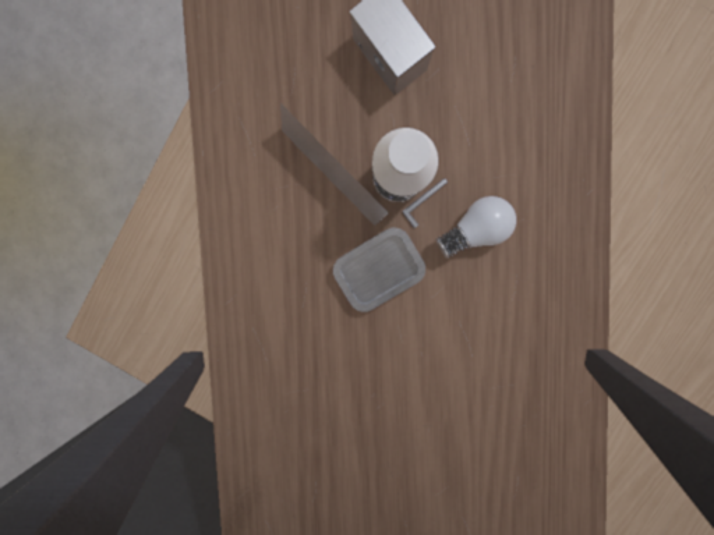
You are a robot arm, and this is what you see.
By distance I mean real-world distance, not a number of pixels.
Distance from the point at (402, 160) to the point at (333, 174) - 14 cm
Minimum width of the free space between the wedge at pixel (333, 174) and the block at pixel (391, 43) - 9 cm
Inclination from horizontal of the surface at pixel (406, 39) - 0 degrees
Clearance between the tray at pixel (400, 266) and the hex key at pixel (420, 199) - 1 cm
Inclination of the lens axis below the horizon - 84 degrees
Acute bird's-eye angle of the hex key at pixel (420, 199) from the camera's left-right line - 39 degrees
